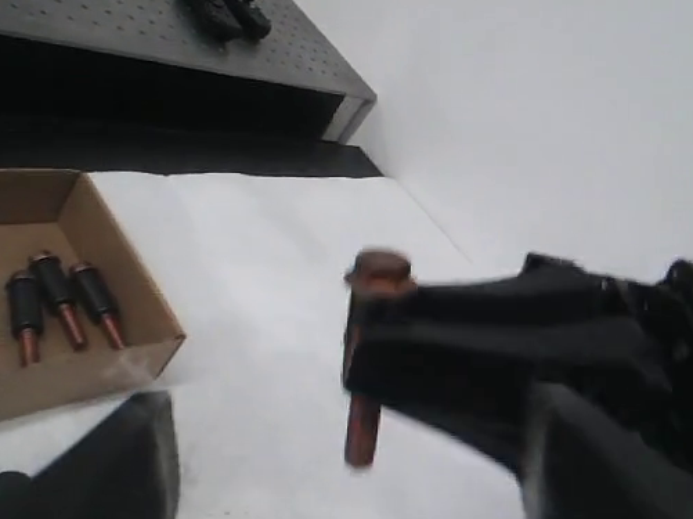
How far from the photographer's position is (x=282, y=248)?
0.645 metres

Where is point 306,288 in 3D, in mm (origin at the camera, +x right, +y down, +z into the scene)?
(-37, 26, 621)

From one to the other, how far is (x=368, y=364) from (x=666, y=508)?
119mm

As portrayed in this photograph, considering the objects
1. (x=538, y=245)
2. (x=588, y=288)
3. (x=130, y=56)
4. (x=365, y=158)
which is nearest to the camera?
(x=588, y=288)

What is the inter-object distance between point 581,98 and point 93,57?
19.26 inches

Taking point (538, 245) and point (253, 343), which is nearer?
point (253, 343)

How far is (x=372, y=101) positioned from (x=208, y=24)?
9.82 inches

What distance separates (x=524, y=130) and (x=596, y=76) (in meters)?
0.095

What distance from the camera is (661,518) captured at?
78mm

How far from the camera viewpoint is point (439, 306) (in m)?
0.212

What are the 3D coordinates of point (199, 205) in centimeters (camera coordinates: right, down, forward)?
(-13.3, -4.9, 61.7)

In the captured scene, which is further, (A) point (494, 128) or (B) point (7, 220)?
(A) point (494, 128)

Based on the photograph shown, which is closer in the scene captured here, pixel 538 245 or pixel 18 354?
pixel 18 354

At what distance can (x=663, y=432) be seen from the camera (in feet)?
0.587

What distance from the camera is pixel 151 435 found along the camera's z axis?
111 mm

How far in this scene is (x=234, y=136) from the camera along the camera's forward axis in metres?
0.747

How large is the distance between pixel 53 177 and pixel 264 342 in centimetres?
19.7

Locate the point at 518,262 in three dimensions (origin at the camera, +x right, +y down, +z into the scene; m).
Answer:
(0.201, 0.003, 0.802)

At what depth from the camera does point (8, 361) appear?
0.405m

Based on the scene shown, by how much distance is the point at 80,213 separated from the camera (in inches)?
19.16

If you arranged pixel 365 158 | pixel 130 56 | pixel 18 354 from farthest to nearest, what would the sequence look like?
pixel 365 158 → pixel 130 56 → pixel 18 354

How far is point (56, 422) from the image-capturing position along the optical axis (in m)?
0.394

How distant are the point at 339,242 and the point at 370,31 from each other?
0.343m
